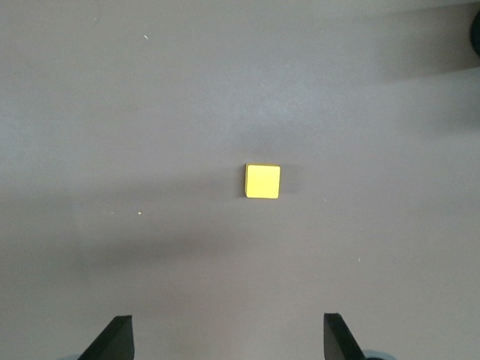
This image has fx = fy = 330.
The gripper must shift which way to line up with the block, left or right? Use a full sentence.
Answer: From the hand's current position, the block is to the right.
